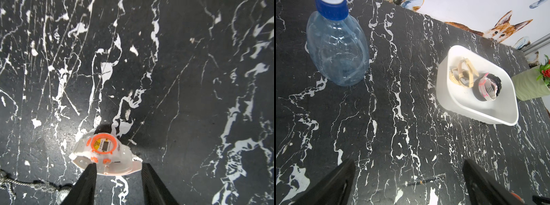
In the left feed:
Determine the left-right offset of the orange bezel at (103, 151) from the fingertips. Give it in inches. Left by 0.6 inches
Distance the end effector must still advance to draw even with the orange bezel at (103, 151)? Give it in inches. Around 0.6 inches
